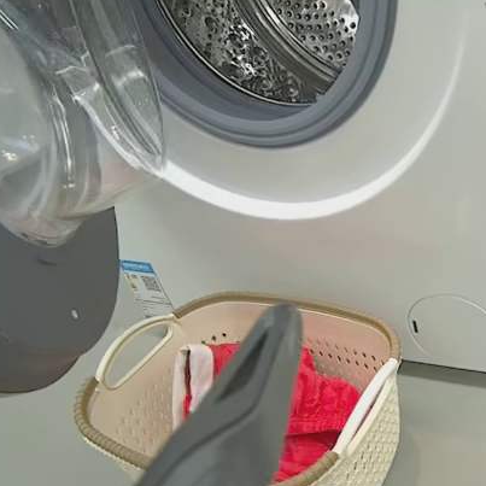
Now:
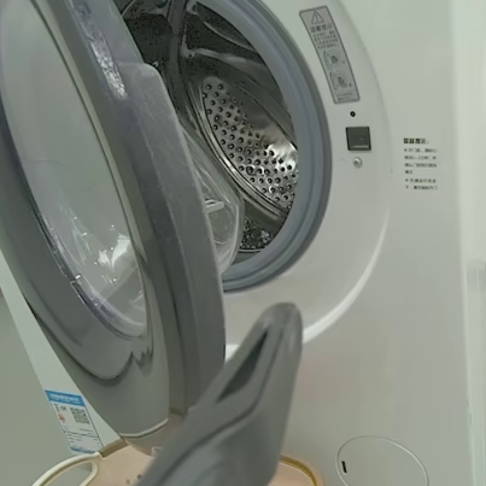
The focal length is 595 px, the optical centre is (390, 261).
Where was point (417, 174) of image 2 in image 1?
out of view
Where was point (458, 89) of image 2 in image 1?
out of view
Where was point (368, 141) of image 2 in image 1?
out of view
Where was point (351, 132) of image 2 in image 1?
out of view
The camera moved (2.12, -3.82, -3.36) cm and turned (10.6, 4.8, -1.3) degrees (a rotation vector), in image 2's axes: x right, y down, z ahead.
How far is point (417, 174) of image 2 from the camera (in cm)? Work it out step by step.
Same point in image 1: out of view, so can't triangulate
Depth by eye ~ 48.7 cm
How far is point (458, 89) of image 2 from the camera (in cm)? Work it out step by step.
Same point in image 1: out of view, so can't triangulate
Depth by eye ~ 46.0 cm
